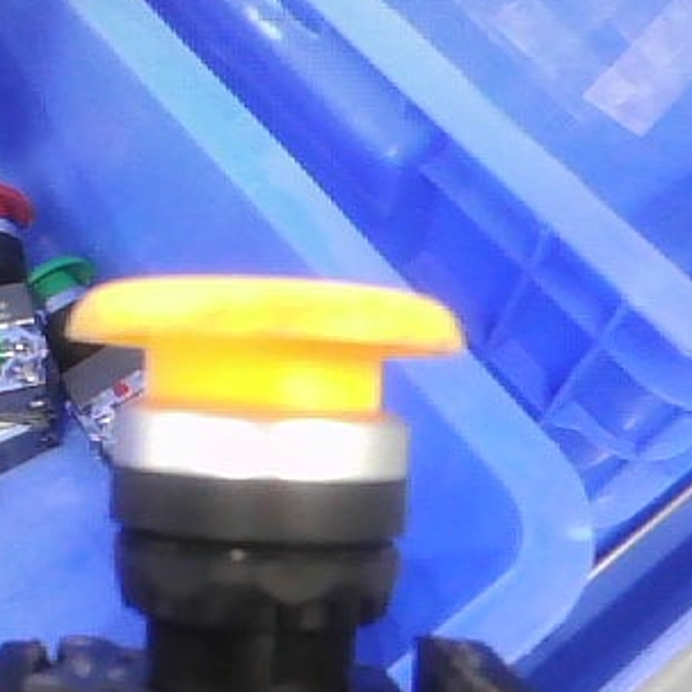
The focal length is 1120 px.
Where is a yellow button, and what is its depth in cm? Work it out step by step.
Location: (236, 343)
Opposite edges: (71, 336), (450, 352)
Size in pixels = sqrt((450 - 71)^2 + (352 - 336)^2) = 379 px
Physical size: about 3.9 cm
Depth = focal length * physical size / size in pixels = 1120 * 3.9 / 379 = 11.5 cm
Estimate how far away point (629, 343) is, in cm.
28.2
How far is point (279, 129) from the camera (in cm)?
32.7
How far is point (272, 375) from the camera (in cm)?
10.5
